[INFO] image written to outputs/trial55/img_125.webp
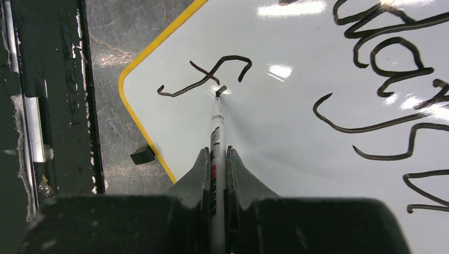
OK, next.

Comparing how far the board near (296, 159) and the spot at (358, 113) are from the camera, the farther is the board near (296, 159).
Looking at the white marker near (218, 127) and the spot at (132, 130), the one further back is the spot at (132, 130).
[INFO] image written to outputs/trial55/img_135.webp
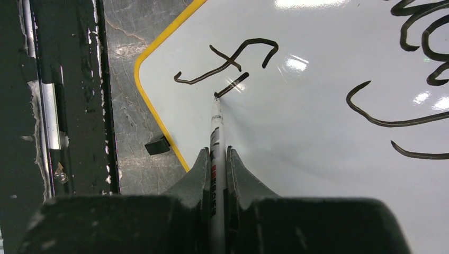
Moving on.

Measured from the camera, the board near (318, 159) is 16.1 centimetres away.
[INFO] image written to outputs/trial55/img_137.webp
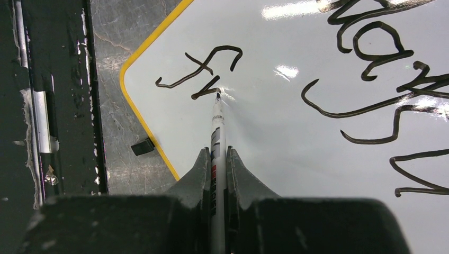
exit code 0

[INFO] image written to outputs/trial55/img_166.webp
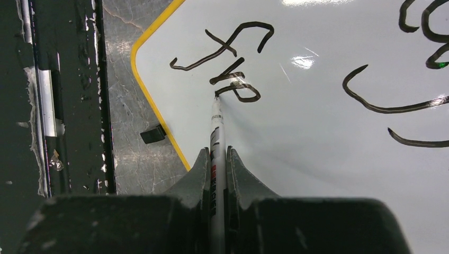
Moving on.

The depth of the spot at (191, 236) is 4.7 centimetres.
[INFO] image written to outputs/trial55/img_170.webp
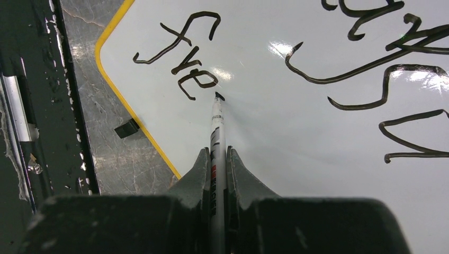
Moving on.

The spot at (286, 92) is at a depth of 16.1 centimetres.
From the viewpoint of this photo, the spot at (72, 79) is 24.9 centimetres away.
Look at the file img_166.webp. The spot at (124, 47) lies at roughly 24.2 centimetres from the camera.
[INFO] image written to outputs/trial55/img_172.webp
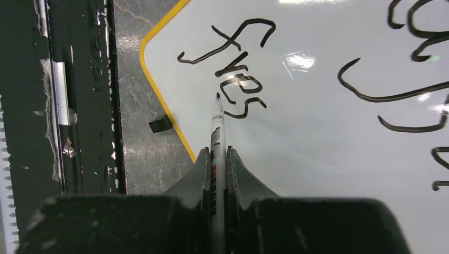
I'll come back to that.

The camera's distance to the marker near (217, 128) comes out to 15.2 centimetres.
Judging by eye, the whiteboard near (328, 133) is 16.7 centimetres from the camera.
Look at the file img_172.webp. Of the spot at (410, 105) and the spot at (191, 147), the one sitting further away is the spot at (191, 147).
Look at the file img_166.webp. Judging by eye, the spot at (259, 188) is 8.3 centimetres from the camera.
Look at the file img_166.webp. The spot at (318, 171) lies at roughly 16.5 centimetres from the camera.
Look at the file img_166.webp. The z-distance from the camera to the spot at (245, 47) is 15.8 centimetres.
